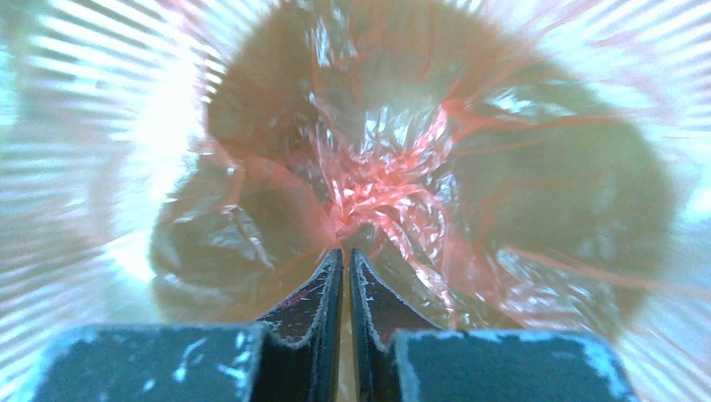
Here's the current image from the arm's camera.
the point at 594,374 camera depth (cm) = 3.1
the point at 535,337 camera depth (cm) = 3.3
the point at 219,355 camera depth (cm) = 3.1
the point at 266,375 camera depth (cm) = 3.9
